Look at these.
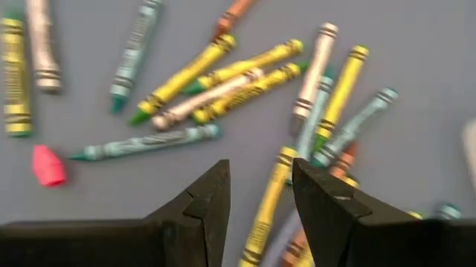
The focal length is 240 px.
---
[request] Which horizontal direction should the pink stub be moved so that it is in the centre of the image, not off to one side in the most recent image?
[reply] right
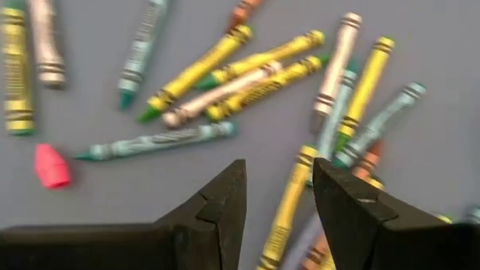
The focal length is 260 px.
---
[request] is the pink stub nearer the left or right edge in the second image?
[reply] left
